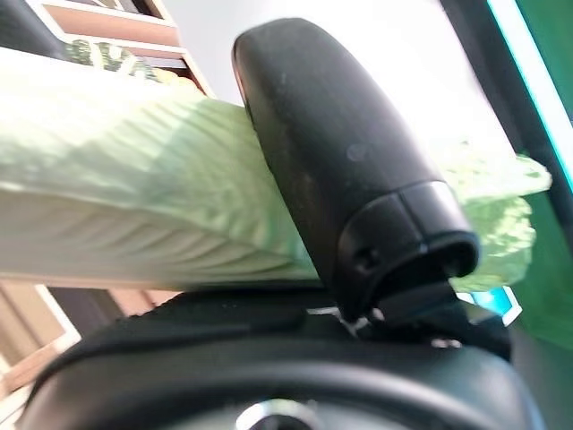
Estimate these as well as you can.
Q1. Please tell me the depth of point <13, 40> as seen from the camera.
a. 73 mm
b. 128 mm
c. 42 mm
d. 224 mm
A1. b

